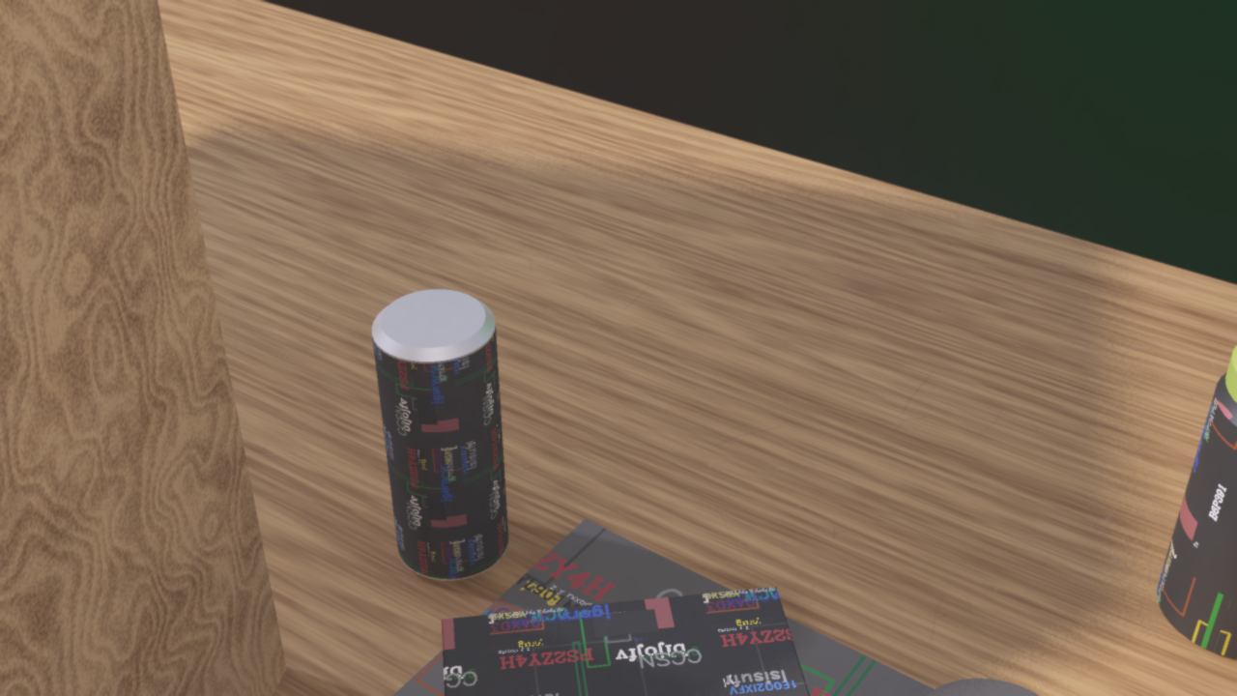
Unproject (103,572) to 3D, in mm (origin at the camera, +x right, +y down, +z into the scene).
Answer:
(-168, 73, 477)

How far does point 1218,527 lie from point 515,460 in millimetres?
338

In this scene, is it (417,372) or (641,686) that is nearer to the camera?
(641,686)

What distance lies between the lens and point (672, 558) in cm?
69.9

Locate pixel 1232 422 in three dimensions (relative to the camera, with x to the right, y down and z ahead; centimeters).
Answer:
(24.7, 3.0, 58.9)

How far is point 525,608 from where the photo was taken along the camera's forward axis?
2.197 ft

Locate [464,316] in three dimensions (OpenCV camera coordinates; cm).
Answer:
(-6.6, -1.3, 62.8)

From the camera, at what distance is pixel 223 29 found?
121.4cm

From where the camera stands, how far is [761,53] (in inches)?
113.20

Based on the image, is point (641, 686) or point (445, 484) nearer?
point (641, 686)

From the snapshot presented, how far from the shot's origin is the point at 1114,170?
2483 mm

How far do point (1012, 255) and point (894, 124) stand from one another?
5.759 feet

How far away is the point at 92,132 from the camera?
0.436 meters

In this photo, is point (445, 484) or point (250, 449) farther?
point (250, 449)

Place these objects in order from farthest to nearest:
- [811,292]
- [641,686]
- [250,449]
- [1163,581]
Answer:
[811,292] → [250,449] → [1163,581] → [641,686]

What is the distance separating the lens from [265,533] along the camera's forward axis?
714mm

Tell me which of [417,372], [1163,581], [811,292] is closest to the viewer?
[417,372]

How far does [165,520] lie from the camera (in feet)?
1.685

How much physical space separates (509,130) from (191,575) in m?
0.582

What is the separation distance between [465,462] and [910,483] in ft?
0.782

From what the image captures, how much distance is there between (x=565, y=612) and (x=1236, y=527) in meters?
0.280

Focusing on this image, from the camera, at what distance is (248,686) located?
0.603 meters

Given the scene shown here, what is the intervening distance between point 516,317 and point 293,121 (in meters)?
0.313
